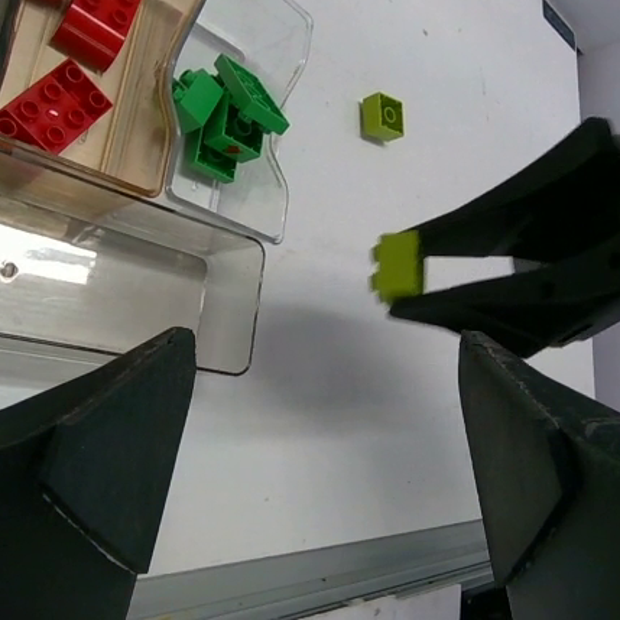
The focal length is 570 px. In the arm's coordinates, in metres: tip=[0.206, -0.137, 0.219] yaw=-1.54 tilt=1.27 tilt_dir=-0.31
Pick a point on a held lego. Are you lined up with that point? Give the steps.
Held lego: pixel (398, 269)
Where the gripper would land if lowered vertically: (37, 374)
Offset right in the picture ≈ 0.116 m
Offset up in the picture ≈ 0.052 m
Picture right, in the arm's axes = (cos(yaw), sin(yaw)) = (cos(-1.54), sin(-1.54)) = (0.031, -1.000)
Picture up, in the arm's axes = (-sin(yaw), cos(yaw)) = (1.000, 0.031)
Move = offset right × picture right + offset up × picture up = 0.116 × (0.031, -1.000) + 0.052 × (1.000, 0.031) = (0.056, -0.114) m
Goal = tip + move = (0.206, -0.137) + (0.056, -0.114) = (0.262, -0.251) m
Length of the move = √(0.056² + (-0.114)²) = 0.127 m
Lined up (within 0.02 m)? 0.127 ≥ 0.02, so no
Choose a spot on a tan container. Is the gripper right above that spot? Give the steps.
Tan container: pixel (140, 116)
Where the gripper would land if lowered vertically: (37, 374)
Offset right in the picture ≈ 0.033 m
Offset up in the picture ≈ 0.151 m
Picture right, in the arm's axes = (cos(yaw), sin(yaw)) = (cos(-1.54), sin(-1.54)) = (0.031, -1.000)
Picture up, in the arm's axes = (-sin(yaw), cos(yaw)) = (1.000, 0.031)
Move = offset right × picture right + offset up × picture up = 0.033 × (0.031, -1.000) + 0.151 × (1.000, 0.031) = (0.152, -0.028) m
Goal = tip + move = (0.206, -0.137) + (0.152, -0.028) = (0.358, -0.165) m
Length of the move = √(0.152² + (-0.028)²) = 0.155 m
Lined up (within 0.02 m)? 0.155 ≥ 0.02, so no
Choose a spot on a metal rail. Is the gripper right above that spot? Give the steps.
Metal rail: pixel (328, 568)
Where the gripper would land if lowered vertically: (37, 374)
Offset right in the picture ≈ 0.212 m
Offset up in the picture ≈ -0.129 m
Picture right, in the arm's axes = (cos(yaw), sin(yaw)) = (cos(-1.54), sin(-1.54)) = (0.031, -1.000)
Picture up, in the arm's axes = (-sin(yaw), cos(yaw)) = (1.000, 0.031)
Move = offset right × picture right + offset up × picture up = 0.212 × (0.031, -1.000) + (-0.129) × (1.000, 0.031) = (-0.122, -0.216) m
Goal = tip + move = (0.206, -0.137) + (-0.122, -0.216) = (0.084, -0.353) m
Length of the move = √((-0.122)² + (-0.216)²) = 0.248 m
Lined up (within 0.02 m)? 0.248 ≥ 0.02, so no
